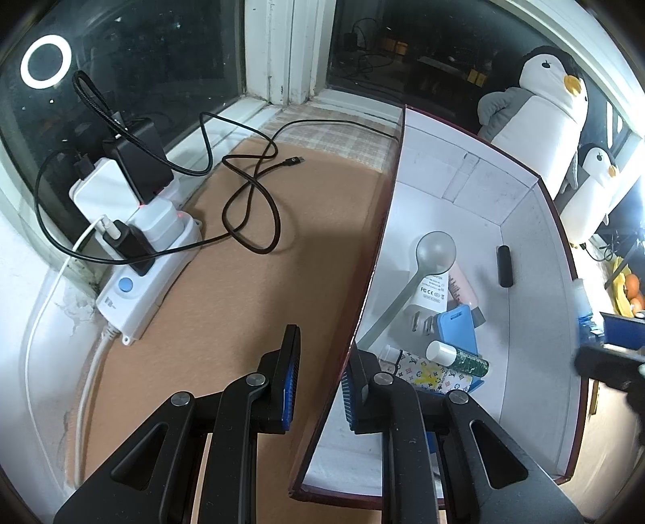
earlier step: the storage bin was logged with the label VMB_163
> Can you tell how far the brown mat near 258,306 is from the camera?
The brown mat near 258,306 sits about 0.195 m away.
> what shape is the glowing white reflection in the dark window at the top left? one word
ring
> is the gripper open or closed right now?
it's open
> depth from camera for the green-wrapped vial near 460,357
I'd estimate 0.153 m.
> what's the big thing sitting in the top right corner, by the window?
it's a penguin plush toy.
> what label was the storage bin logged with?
it was VMB_163
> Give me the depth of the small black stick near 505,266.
The camera is 0.226 m from the small black stick near 505,266.
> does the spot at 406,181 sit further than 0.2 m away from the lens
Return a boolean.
true
